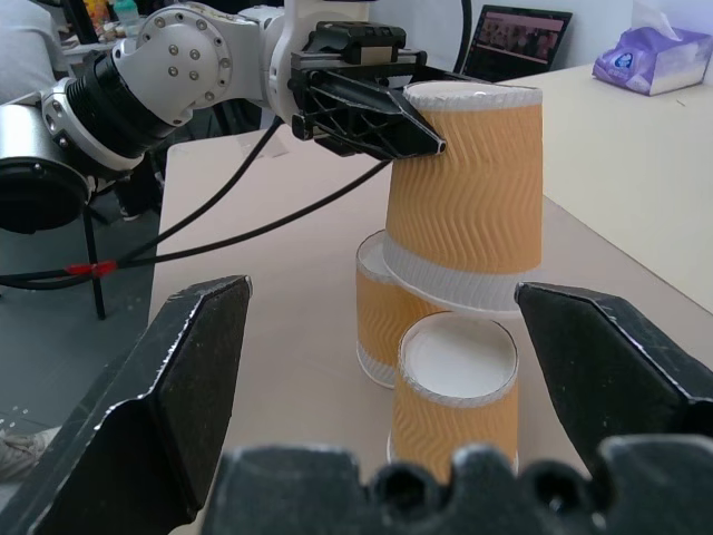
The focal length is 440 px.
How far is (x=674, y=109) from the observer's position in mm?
610

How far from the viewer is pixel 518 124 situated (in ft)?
0.508

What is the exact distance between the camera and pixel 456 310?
182mm

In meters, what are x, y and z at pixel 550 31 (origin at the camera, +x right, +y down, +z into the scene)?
(0.421, -0.487, 0.931)

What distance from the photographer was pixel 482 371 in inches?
6.83

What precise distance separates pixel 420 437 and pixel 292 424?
10.4 cm

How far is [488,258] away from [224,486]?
143 mm

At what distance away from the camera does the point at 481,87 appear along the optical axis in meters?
0.178

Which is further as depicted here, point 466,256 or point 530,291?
point 466,256

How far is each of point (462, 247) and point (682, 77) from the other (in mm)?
721

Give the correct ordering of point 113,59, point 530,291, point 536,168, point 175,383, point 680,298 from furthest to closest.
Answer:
point 680,298
point 113,59
point 536,168
point 530,291
point 175,383

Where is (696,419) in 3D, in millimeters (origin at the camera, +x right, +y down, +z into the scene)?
(46, 21, 58)

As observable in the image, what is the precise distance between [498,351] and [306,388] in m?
0.147

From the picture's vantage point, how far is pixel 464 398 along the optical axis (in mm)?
166

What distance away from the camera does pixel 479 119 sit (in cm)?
15.1

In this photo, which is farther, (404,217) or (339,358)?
(339,358)

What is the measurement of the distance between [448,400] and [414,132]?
0.101m

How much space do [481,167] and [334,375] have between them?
0.600 ft

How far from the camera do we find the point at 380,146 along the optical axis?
0.173 meters

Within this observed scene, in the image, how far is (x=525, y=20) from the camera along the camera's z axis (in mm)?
988

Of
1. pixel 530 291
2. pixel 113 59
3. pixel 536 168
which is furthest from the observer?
pixel 113 59

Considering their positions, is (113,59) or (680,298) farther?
(680,298)

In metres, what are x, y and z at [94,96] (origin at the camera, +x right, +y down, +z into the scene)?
(-0.149, -0.097, 0.257)
